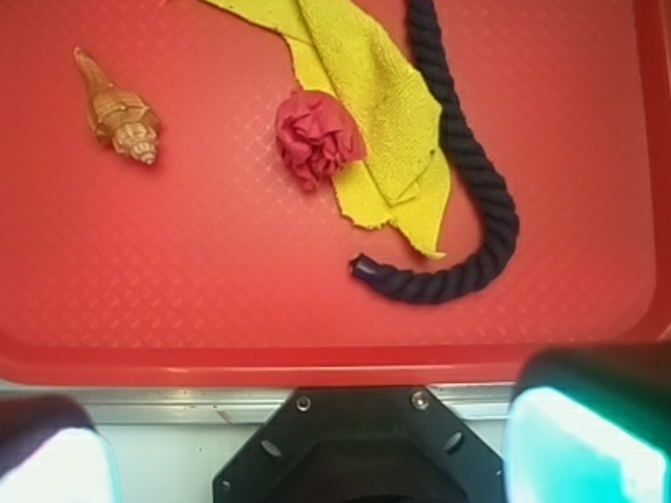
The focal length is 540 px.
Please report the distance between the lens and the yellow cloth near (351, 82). 12.0 in
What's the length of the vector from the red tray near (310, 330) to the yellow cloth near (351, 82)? 5.6 in
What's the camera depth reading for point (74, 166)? 12.1 in
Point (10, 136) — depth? 12.1 in
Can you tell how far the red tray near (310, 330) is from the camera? 12.0 in
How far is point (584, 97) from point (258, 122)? 7.6 in
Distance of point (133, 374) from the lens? 11.2 in
